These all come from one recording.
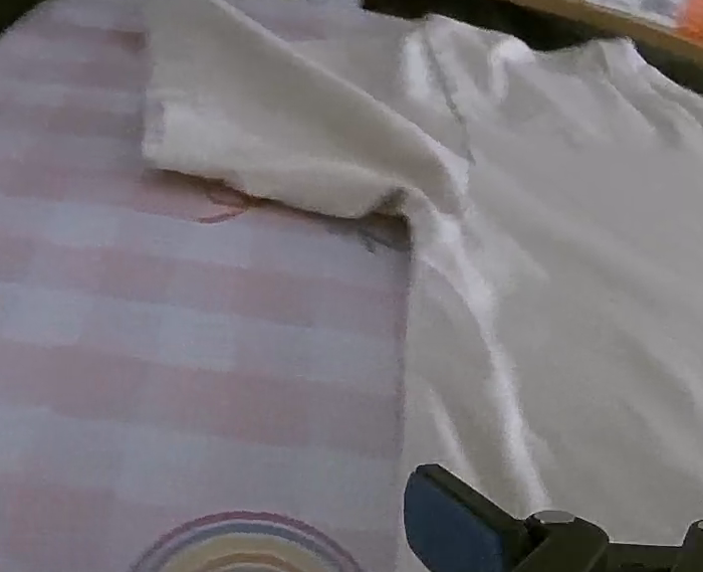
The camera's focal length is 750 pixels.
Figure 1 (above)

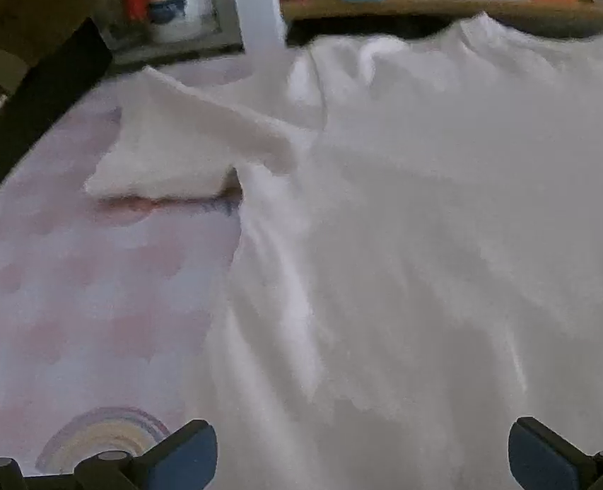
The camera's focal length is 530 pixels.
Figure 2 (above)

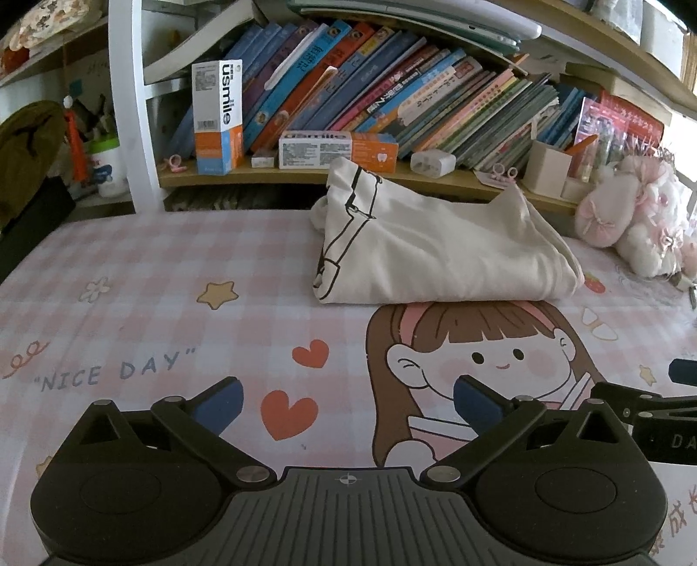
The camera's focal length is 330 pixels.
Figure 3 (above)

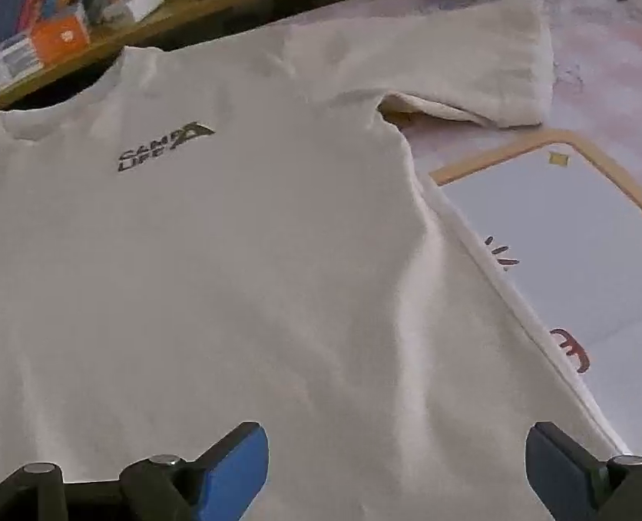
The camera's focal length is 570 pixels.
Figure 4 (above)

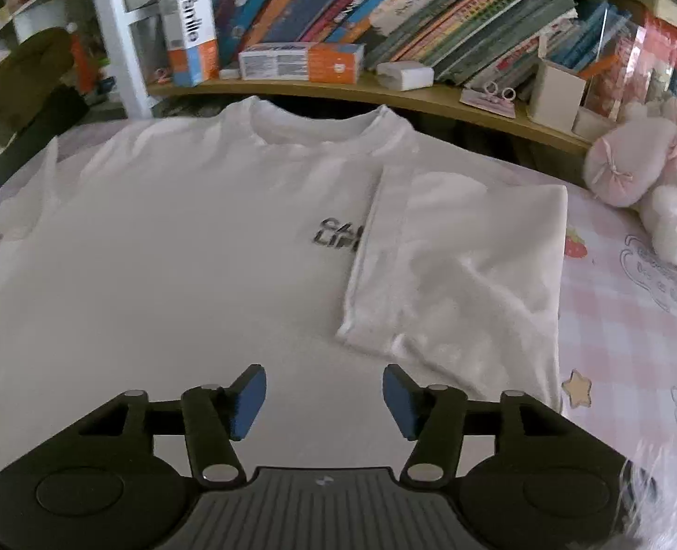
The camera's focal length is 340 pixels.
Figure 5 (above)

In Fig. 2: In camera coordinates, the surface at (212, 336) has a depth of 8.6 in.
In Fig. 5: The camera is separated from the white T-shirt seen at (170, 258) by 9.2 in.
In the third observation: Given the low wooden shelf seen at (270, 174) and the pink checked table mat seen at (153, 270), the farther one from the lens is the low wooden shelf.
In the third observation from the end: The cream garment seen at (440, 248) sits 9.6 in from the camera.
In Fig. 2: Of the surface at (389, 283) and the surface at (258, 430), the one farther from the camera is the surface at (389, 283).
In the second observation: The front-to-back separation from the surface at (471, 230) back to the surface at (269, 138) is 3.2 in.
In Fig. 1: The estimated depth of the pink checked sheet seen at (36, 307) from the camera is 9.4 in.
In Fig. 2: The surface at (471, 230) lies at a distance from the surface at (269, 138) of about 5.7 in.
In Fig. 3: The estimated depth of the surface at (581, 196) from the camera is 15.3 in.
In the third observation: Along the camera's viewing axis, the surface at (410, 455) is 6.5 in out.
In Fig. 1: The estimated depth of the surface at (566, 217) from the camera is 13.8 in.
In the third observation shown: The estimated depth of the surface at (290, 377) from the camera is 7.9 in.
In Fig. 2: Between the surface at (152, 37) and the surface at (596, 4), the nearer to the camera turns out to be the surface at (596, 4).
